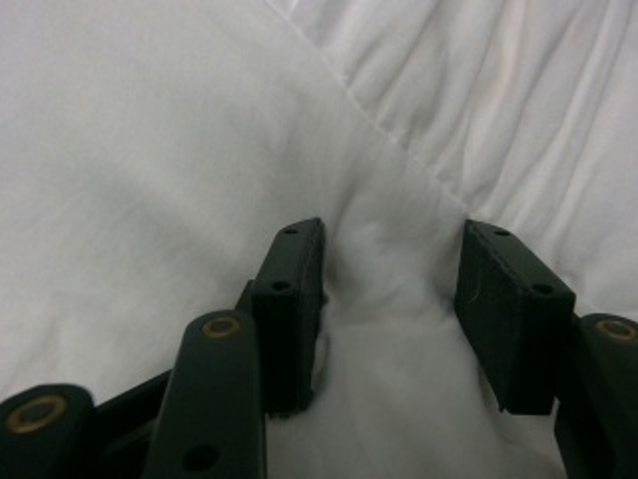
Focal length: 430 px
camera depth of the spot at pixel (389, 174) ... 14.9cm
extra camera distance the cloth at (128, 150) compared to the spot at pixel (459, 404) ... 4.2cm
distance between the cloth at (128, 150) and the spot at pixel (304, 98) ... 6.5cm
